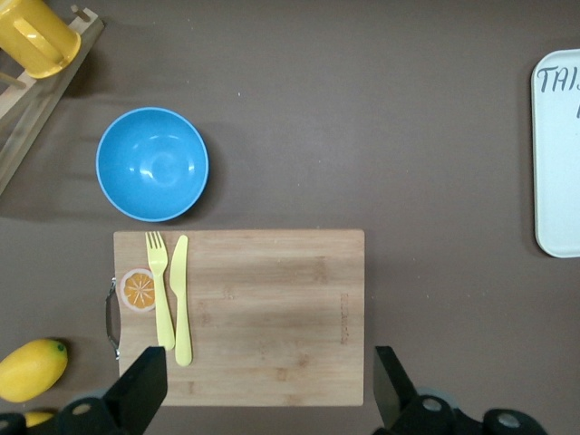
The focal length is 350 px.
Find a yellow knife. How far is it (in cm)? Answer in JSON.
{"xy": [178, 276], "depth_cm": 46.1}
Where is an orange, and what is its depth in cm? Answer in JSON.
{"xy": [138, 290], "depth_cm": 46.3}
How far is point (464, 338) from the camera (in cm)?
47.5
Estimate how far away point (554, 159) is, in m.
0.460
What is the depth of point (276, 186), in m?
0.468
